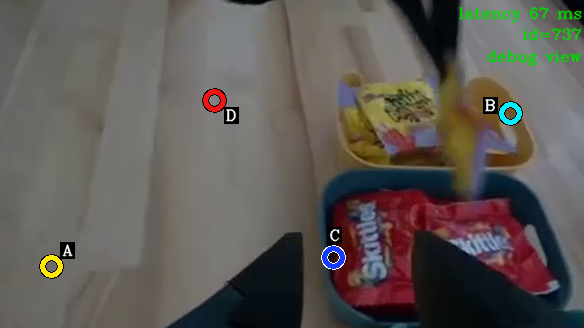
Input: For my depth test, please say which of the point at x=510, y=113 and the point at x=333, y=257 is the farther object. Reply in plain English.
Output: The point at x=510, y=113 lies farther out.
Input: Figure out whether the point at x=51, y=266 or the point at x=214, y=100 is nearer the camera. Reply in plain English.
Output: The closer one is the point at x=51, y=266.
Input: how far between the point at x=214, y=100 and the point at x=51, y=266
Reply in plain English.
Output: roughly 19.7 cm
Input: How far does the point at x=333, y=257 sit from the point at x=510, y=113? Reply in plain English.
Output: Just about 20.2 cm.
